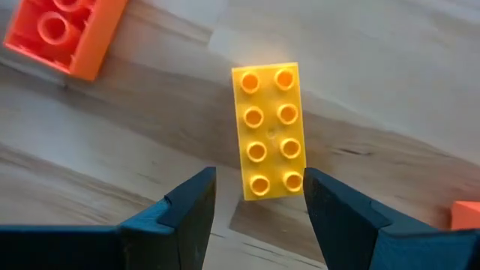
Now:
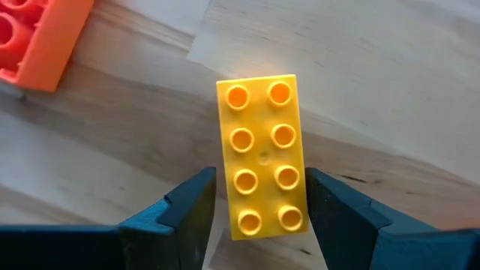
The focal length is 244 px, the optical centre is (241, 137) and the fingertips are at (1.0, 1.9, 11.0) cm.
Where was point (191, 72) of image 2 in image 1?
[210, 61]
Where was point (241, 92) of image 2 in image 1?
[253, 78]
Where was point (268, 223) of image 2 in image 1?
[275, 186]
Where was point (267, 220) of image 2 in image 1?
[274, 183]
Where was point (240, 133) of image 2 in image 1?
[252, 112]
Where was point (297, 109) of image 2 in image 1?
[298, 92]
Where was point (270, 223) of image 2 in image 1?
[276, 185]
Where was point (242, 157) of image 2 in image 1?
[253, 131]
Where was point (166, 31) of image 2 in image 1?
[188, 26]
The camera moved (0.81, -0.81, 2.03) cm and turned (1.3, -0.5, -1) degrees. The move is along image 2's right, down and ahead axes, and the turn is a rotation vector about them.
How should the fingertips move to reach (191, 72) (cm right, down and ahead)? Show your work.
In image 1: (210, 61)
Lens distortion: small
With the camera's turn undone = (210, 61) rotated by (-1.3, 0.5, 1) degrees = (214, 67)
Shift in x = 214 - 191 = 23 px
Pixels from centre = 214 - 241 = -27 px
Depth = (focal length * move right - pixels from centre * move ahead) / shift = (244 * 0.81 - (-27) * 2.03) / 23 = (197.64 - (-54.81)) / 23 = 252.45 / 23 = 11.0 cm
Right of the camera = (x - centre x) * depth / focal length = (191 - 241) * 11.0 / 244 = -2.3 cm
Down from the camera = (y - centre y) * depth / focal length = (72 - 137) * 11.0 / 244 = -2.9 cm
Offset = (right, down, depth) - fingertips = (-2.3, -2.9, 11.0) - (1.0, 1.9, 11.0) = (-3.3, -4.8, 0.0) cm
Between the fingers? no
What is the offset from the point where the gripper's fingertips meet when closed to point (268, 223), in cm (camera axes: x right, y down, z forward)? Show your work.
In image 1: (275, 186)
Lens distortion: small
With the camera's turn undone = (275, 186) rotated by (-1.3, 0.5, 1) degrees = (276, 192)
Shift in y = 192 - 223 = -31 px
Pixels from centre = 192 - 137 = 55 px
Depth = (focal length * move down - pixels from centre * move ahead) / shift = (244 * (-0.81) - 55 * 2.03) / (-31) = (-197.64 - 111.65) / (-31) = -309.29 / (-31) = 10.0 cm
Right of the camera = (x - centre x) * depth / focal length = (268 - 241) * 10.0 / 244 = 1.1 cm
Down from the camera = (y - centre y) * depth / focal length = (223 - 137) * 10.0 / 244 = 3.5 cm
Offset = (right, down, depth) - fingertips = (1.1, 3.5, 10.0) - (1.0, 1.9, 11.0) = (0.1, 1.6, -1.0) cm
Between the fingers? maybe
